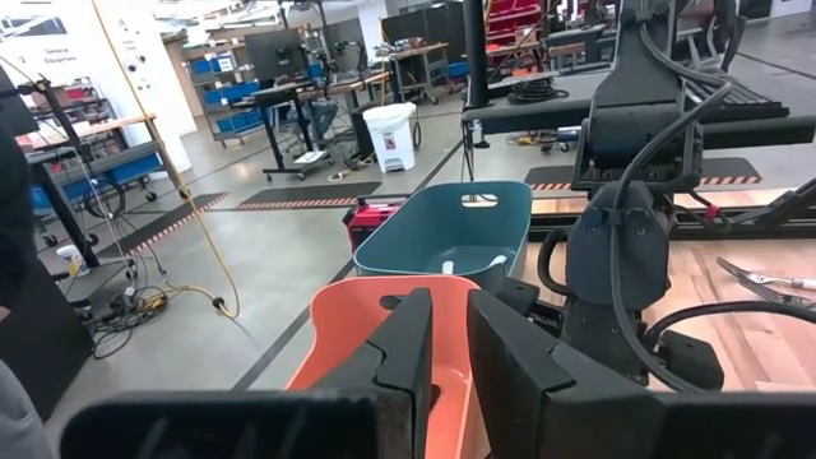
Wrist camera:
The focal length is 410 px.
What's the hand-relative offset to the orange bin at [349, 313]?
3.1 inches to the left; 7.2 inches down; 11.9 inches forward
